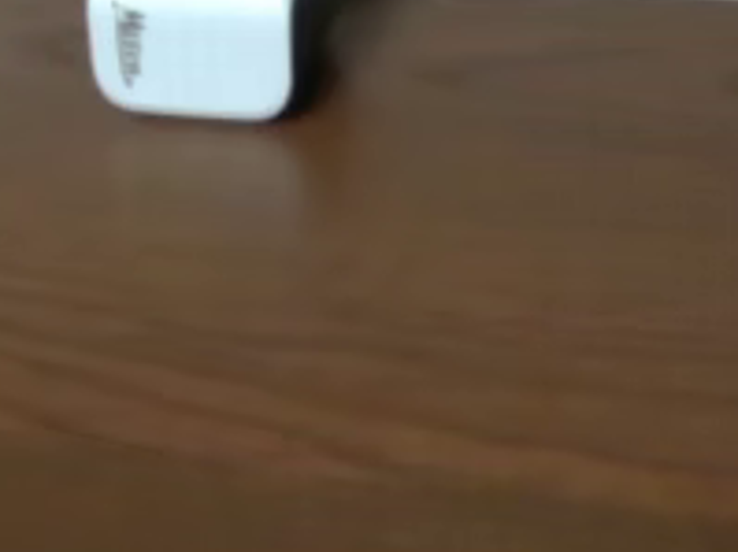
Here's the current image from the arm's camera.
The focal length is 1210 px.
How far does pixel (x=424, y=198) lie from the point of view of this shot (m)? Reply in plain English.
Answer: Roughly 0.457m from the viewpoint.
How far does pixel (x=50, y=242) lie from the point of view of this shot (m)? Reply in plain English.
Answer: Roughly 0.451m from the viewpoint.
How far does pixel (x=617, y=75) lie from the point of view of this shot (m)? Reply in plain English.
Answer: Roughly 0.524m from the viewpoint.
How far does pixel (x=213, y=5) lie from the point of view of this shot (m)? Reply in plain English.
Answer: Roughly 0.488m from the viewpoint.
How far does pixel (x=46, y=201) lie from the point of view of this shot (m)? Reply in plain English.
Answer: Roughly 0.475m from the viewpoint.
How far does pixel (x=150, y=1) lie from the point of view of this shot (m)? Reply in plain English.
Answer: Roughly 0.495m from the viewpoint.
